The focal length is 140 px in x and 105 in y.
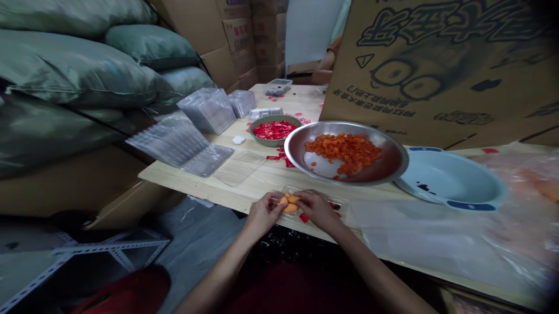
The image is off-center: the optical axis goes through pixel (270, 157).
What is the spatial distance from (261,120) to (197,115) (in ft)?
0.956

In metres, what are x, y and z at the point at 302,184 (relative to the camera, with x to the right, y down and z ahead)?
(0.110, 0.122, 0.473)

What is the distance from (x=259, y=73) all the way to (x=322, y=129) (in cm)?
167.7

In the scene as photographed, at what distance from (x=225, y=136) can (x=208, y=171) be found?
0.902ft

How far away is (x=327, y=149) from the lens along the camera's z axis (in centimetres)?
55.3

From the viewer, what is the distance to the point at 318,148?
0.568 m

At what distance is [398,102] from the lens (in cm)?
42.8

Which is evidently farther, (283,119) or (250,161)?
(283,119)

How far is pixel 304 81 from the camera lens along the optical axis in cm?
167.0

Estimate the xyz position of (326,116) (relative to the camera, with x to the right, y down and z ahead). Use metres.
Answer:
(0.238, -0.230, 0.576)

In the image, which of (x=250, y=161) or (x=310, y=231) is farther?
(x=250, y=161)

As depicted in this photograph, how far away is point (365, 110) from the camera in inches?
19.31

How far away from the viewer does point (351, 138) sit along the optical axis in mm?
547

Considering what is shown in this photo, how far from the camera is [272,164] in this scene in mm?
552

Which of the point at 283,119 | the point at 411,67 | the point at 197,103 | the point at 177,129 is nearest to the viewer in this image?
the point at 411,67

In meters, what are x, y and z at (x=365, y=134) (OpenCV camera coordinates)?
(0.361, -0.117, 0.523)

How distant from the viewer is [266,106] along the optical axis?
90.9 cm

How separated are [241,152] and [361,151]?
0.480 m

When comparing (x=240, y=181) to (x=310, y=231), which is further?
(x=240, y=181)

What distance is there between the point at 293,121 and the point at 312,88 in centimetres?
59.5

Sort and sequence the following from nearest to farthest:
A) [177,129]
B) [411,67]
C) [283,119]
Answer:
[411,67]
[177,129]
[283,119]

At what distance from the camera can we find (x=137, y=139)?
49.9cm

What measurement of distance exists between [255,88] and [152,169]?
1015 mm
